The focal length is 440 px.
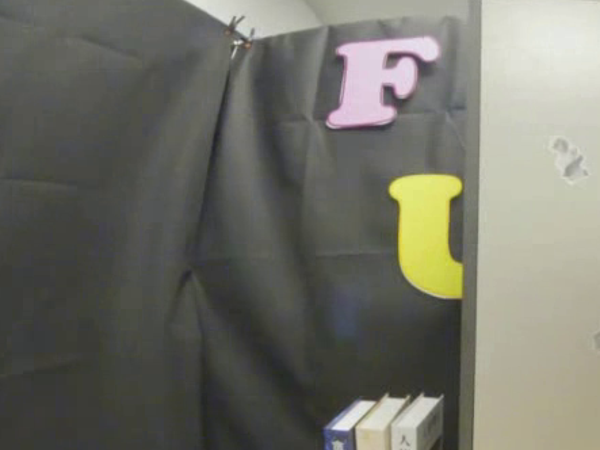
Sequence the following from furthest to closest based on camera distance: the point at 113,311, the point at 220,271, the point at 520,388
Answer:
the point at 220,271, the point at 113,311, the point at 520,388

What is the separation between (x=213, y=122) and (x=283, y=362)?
0.78 m

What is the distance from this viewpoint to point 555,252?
40.4 cm

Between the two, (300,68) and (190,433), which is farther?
(300,68)

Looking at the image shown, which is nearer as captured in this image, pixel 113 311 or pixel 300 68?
pixel 113 311

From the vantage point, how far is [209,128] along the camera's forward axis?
122.0 centimetres

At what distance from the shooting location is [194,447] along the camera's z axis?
0.93 meters

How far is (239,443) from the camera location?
98.8 centimetres

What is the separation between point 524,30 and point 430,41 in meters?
0.76

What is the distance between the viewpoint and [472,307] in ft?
1.44

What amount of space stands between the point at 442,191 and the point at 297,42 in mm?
744

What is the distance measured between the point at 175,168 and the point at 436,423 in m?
0.91

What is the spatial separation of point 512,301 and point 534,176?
0.537 feet

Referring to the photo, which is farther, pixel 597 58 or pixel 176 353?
pixel 176 353

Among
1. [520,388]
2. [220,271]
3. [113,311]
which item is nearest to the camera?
[520,388]

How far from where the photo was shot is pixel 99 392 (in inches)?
30.98

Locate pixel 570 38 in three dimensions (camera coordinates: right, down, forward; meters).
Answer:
(0.305, -0.302, 0.441)

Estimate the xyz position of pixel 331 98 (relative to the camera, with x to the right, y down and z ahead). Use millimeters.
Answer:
(60, -410, 1203)

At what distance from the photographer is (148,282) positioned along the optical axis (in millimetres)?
972

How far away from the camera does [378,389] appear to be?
0.92 meters

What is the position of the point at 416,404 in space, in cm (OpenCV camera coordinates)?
(17.4, 32.1, 61.1)

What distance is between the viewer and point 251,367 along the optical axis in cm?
103.1

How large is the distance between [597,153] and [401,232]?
0.61 metres
